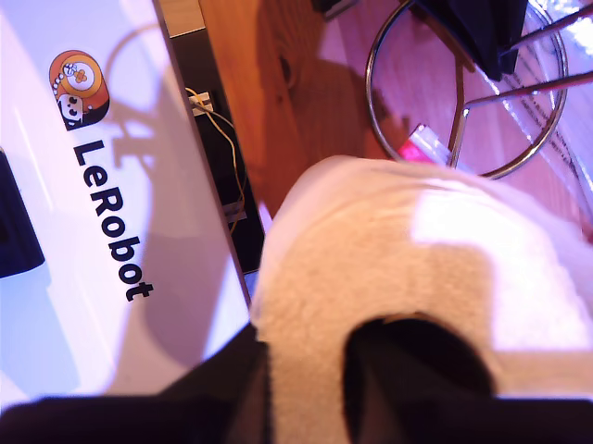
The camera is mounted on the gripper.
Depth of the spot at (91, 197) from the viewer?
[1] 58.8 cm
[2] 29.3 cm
2
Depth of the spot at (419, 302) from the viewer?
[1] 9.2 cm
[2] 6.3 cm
1
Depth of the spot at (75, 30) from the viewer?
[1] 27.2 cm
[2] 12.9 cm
1
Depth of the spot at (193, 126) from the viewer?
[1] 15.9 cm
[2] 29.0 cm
2
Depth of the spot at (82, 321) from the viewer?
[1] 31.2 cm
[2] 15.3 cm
1
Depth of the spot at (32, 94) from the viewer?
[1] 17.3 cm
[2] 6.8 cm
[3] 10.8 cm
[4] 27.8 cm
4
